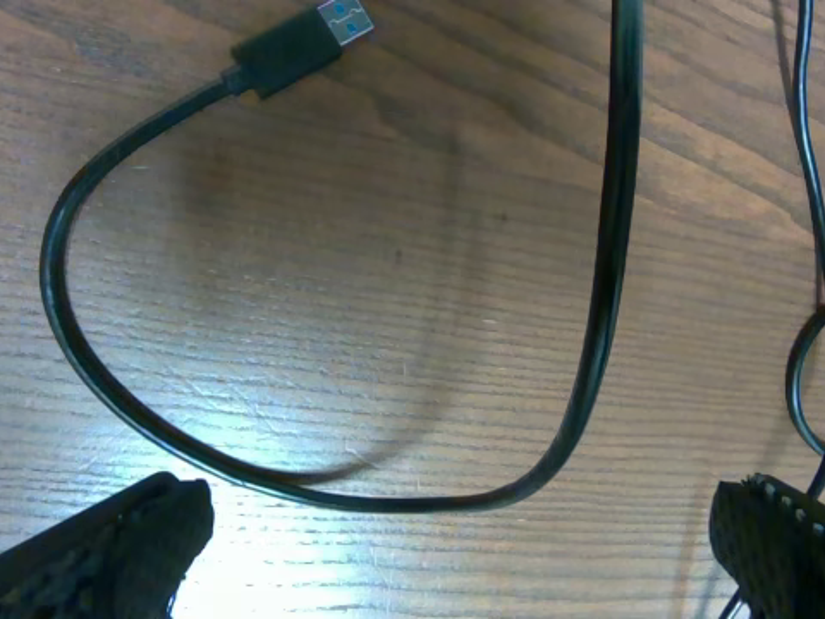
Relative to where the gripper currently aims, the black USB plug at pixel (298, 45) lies two inches to the left and three inches up.
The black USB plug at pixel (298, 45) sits six inches from the camera.
